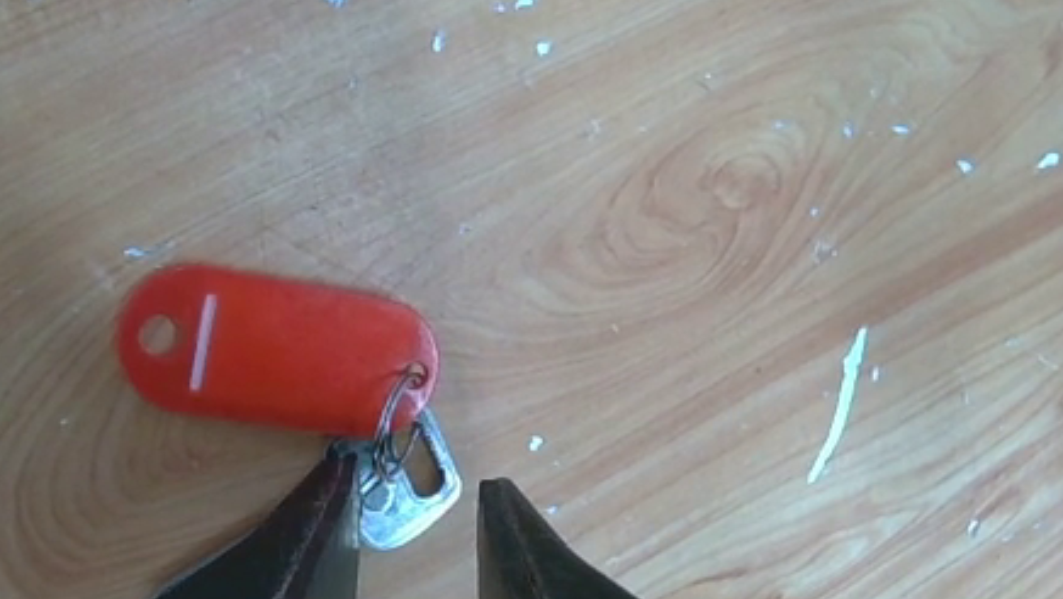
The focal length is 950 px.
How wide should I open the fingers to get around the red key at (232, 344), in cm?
A gripper closing on the red key at (232, 344) needs an opening of about 2.1 cm.
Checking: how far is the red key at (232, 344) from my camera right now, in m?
Relative to the camera, the red key at (232, 344) sits at a depth of 0.139 m.
